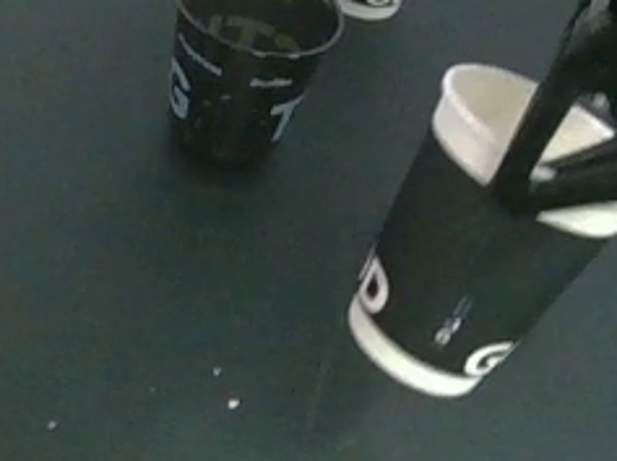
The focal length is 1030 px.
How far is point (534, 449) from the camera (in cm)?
47.2
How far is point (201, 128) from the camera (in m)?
0.543
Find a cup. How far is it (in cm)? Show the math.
Location: (462, 272)
Edges: (407, 180), (545, 308)
Size in the image = √((545 − 407)² + (308 − 180)²) = 188 px
Physical size ≈ 6.7 cm
Distance = focal length × physical size ÷ size in the image = 1030 × 6.7 ÷ 188 = 36.7 cm
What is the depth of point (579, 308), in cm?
54.6
